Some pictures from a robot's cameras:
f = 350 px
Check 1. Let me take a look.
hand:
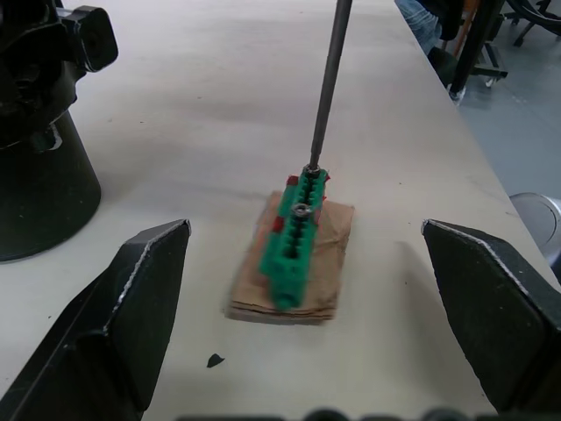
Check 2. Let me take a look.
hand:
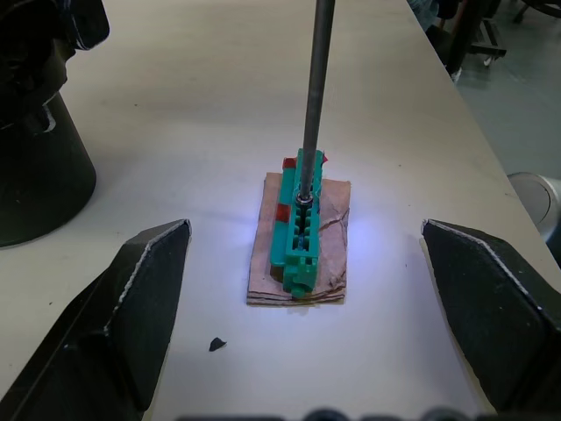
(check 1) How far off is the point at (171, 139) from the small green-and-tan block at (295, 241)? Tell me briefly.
Best guess: 90mm.

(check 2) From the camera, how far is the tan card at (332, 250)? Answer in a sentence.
Its depth is about 104mm.

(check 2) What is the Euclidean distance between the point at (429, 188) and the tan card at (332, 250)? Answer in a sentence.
It comes to 48mm.

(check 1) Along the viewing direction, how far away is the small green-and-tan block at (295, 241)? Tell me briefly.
93mm or so.

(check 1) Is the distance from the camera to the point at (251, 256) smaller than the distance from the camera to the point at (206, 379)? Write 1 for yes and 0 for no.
0

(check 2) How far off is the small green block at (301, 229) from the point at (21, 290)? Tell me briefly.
80mm

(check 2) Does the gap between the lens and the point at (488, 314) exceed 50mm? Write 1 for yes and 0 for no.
1

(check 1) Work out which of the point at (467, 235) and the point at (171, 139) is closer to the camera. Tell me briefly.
The point at (467, 235), I think.

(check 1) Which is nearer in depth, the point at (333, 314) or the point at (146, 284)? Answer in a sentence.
It's the point at (146, 284).

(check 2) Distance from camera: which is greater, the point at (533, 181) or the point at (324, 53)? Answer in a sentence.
The more distant is the point at (533, 181).

